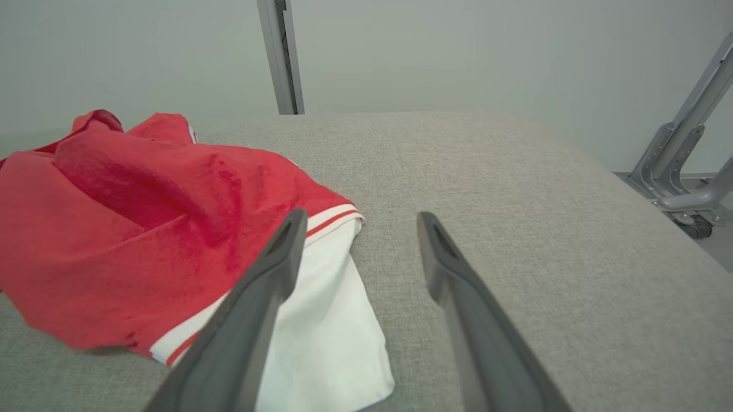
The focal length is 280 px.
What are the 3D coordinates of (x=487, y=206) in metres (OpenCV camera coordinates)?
(0.105, 0.003, 0.236)

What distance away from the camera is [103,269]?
5.73 inches

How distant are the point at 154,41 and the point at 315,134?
532 mm

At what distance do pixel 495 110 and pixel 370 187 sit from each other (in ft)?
1.958

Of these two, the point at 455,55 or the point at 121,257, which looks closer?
the point at 121,257

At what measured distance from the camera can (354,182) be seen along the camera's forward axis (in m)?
0.257

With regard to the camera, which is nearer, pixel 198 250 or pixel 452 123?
pixel 198 250

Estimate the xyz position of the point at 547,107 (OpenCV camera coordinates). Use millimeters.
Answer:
(465, -240, 698)

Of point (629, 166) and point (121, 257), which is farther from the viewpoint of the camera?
point (629, 166)

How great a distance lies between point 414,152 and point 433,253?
9.05 inches

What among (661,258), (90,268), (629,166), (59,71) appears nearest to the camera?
(90,268)

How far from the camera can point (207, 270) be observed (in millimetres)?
170

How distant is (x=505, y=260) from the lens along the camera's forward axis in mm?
194

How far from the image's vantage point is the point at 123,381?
0.136 meters

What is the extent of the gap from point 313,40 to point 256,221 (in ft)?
1.843

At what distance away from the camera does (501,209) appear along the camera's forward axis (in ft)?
0.770

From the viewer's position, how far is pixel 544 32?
1.969ft

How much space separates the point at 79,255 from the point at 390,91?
0.646 metres

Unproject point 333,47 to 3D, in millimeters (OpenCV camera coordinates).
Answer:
(-68, -342, 615)

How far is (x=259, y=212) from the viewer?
0.590 feet

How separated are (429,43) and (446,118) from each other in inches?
12.58

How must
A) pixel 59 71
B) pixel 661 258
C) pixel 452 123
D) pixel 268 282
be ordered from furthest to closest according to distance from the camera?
1. pixel 59 71
2. pixel 452 123
3. pixel 661 258
4. pixel 268 282

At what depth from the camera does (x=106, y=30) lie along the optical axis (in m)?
0.565
